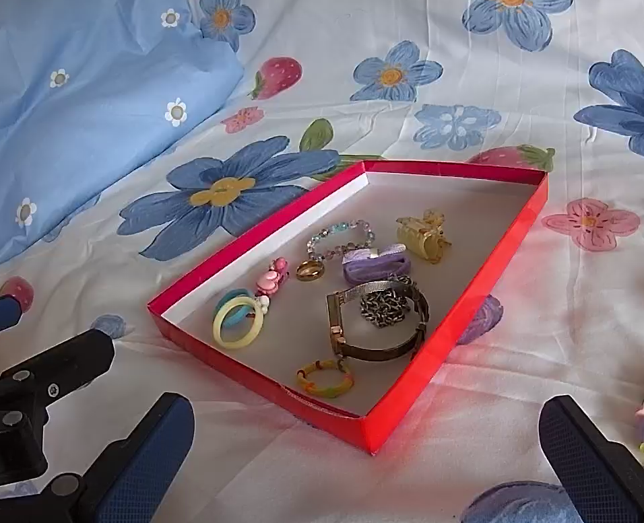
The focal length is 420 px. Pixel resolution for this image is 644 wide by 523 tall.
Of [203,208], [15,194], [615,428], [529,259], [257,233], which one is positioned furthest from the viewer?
[15,194]

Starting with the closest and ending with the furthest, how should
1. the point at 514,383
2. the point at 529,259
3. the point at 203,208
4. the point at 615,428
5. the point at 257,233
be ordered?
the point at 615,428 → the point at 514,383 → the point at 529,259 → the point at 257,233 → the point at 203,208

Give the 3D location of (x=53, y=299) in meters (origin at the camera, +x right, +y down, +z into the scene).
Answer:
(-0.300, 0.039, 0.390)

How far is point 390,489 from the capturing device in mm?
148

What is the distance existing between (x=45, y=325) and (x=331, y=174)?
36.0cm

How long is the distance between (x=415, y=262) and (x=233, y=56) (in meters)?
0.671

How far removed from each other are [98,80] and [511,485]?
86.6 cm

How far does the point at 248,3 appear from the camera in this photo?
0.694 m

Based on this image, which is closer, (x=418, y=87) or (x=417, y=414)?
(x=417, y=414)

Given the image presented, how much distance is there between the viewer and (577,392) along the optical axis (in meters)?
0.165

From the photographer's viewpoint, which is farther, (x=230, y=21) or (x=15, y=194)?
(x=230, y=21)

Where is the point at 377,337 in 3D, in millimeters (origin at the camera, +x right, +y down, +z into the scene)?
(33, 46, 244)

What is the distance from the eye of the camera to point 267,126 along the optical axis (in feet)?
2.091

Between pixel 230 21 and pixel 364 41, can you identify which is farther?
pixel 230 21

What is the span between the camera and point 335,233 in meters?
0.375

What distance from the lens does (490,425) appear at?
0.167 metres

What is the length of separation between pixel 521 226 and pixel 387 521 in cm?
22.7

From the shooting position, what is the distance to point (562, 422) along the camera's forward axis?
0.282ft

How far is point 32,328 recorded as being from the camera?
354 mm

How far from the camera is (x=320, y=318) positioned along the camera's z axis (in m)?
0.277

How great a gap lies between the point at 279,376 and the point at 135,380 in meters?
0.090

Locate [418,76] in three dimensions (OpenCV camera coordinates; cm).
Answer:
(14.1, -28.2, 57.3)

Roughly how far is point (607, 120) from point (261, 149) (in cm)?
47.8
